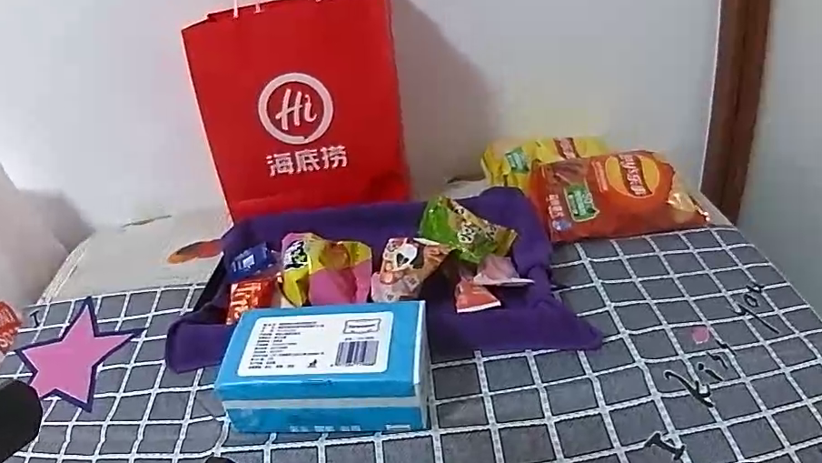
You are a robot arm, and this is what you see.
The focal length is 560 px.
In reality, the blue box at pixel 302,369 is 97 mm wide.
